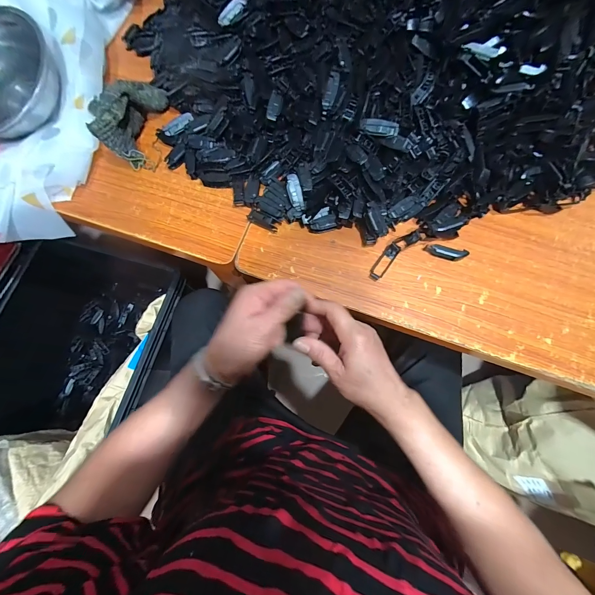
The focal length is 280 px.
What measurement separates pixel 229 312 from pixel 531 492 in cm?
84.9

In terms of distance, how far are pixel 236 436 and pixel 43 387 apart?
0.776 metres

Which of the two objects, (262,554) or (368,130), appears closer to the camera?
(262,554)

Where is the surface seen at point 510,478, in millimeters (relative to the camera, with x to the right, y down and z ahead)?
(508, 433, 679)

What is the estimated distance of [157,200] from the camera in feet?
1.415

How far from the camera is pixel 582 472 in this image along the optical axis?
575mm

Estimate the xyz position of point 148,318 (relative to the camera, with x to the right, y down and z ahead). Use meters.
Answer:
(-0.417, 0.059, 0.793)

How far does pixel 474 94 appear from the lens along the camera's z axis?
394mm

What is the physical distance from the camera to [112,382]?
67.5 cm

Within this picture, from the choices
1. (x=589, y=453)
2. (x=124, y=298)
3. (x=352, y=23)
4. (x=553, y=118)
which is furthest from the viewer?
(x=124, y=298)

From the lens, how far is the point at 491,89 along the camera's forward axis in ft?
1.265

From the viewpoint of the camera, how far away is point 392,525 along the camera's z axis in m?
0.268

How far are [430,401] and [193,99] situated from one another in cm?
61.1

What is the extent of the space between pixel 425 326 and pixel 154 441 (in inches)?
13.20

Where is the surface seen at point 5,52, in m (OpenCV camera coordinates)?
(-0.454, -0.382, 0.442)

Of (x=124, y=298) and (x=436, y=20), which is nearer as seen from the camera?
(x=436, y=20)

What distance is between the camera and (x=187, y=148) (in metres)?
0.433

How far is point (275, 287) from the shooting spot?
299 mm

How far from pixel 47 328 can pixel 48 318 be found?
0.092 ft

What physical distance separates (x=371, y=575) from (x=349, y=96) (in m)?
0.514

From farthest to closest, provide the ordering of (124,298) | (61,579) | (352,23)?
(124,298) → (352,23) → (61,579)

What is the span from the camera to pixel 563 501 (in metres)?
0.622

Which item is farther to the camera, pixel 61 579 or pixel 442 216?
pixel 442 216
